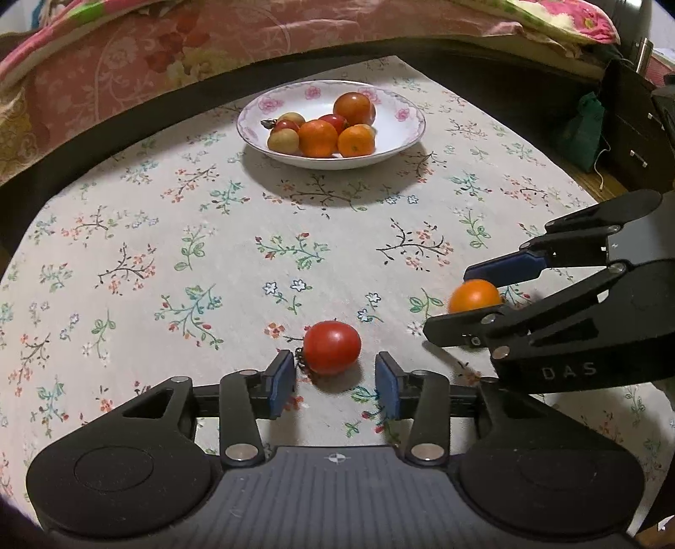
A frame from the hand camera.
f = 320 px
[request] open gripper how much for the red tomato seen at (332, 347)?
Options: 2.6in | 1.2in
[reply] 1.2in
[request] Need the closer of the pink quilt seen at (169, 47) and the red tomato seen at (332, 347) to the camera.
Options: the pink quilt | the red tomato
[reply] the red tomato
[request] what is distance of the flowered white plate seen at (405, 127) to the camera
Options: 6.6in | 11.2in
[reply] 11.2in
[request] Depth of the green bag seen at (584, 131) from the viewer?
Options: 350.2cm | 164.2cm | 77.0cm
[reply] 77.0cm
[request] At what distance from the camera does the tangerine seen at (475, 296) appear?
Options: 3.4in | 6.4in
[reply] 6.4in
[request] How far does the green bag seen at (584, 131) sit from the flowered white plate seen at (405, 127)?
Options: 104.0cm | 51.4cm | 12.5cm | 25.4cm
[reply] 104.0cm
